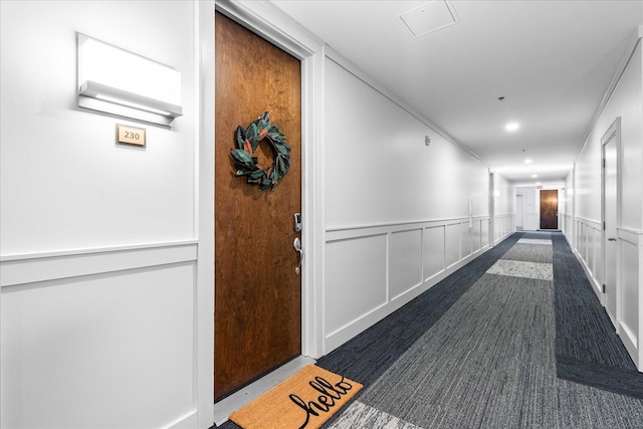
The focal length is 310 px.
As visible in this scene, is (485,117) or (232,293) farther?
(485,117)

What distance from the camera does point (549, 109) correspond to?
3869 millimetres

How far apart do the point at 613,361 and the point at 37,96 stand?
3.70m

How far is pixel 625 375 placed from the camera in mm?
2113

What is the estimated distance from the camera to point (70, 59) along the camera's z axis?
1146 millimetres

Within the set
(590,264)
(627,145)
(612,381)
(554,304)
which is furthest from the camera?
(590,264)

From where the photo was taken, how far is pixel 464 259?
6.08 metres

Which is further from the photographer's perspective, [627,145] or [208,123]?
[627,145]

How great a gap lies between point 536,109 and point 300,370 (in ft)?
13.4

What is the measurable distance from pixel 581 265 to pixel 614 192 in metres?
3.86

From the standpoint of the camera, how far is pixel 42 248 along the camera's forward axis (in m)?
1.09

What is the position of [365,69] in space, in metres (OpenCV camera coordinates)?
(0.40, -1.33, 2.86)

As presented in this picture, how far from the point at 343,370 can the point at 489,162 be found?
25.3 feet

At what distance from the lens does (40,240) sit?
1085 millimetres

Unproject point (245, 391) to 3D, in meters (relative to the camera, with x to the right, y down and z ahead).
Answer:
(-0.47, 1.09, 1.91)

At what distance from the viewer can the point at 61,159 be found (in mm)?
1128

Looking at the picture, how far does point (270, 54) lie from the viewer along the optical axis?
2.11 meters

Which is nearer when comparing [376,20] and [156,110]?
[156,110]

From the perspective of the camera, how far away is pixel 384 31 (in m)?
2.23

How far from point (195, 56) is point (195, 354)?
1477 mm

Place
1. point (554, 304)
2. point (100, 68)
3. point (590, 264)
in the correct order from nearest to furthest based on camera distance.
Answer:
point (100, 68) < point (554, 304) < point (590, 264)

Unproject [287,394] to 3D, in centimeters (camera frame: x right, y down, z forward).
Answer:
(-20, 109, 188)

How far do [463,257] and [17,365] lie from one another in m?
6.31
